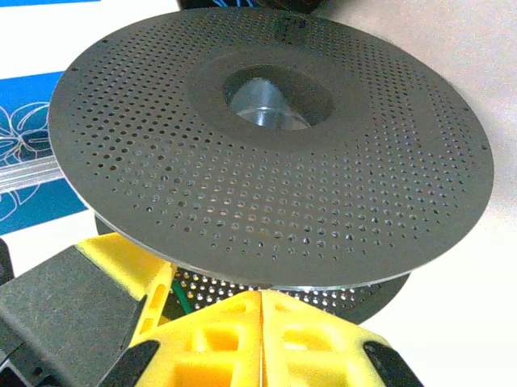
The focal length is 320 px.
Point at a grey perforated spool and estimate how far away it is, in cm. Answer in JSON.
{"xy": [356, 197], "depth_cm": 11.5}
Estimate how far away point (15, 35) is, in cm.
47.1
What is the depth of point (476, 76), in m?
0.165
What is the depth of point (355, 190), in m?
0.117
